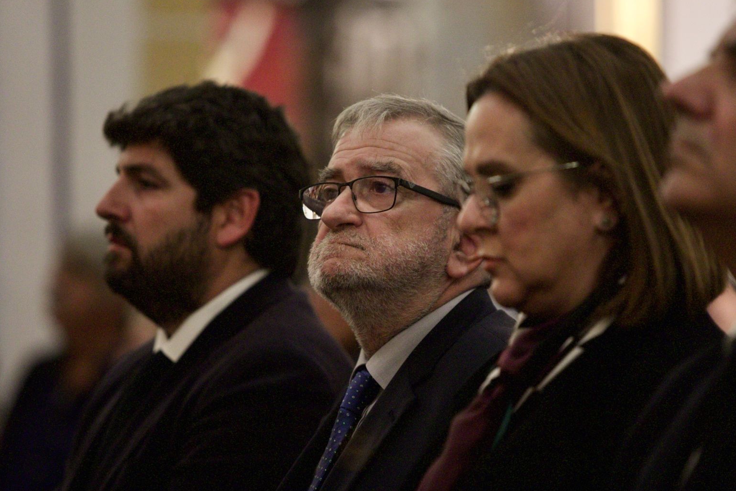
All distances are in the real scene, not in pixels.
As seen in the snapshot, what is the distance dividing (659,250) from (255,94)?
334 centimetres

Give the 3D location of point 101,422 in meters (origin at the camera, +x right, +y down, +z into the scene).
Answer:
(-0.77, 0.51, 6.15)

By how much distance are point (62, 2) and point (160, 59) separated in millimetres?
667

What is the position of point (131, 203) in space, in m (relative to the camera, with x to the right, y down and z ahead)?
(-0.70, -0.12, 6.23)

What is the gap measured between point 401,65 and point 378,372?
9550 millimetres

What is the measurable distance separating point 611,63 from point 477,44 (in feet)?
34.1

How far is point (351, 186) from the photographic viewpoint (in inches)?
201

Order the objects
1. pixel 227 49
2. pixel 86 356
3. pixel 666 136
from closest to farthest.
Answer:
pixel 666 136 → pixel 86 356 → pixel 227 49

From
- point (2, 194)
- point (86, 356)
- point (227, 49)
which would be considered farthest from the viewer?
point (227, 49)

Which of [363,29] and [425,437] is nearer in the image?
[425,437]

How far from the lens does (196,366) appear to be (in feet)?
18.6

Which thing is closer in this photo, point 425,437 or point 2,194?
point 425,437

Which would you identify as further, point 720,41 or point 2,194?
point 2,194

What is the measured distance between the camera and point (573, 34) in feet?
12.8

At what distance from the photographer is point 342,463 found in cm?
451

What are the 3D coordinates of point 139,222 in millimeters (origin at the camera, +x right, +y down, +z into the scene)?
(-668, -67, 6187)

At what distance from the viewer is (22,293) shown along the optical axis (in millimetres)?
11385

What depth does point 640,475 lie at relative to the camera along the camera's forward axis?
2.91 m

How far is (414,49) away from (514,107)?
10613 millimetres

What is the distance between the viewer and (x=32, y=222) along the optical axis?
11358 mm

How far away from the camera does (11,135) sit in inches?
450

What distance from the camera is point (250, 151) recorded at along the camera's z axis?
21.1 ft

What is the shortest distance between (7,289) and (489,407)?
8.00 meters
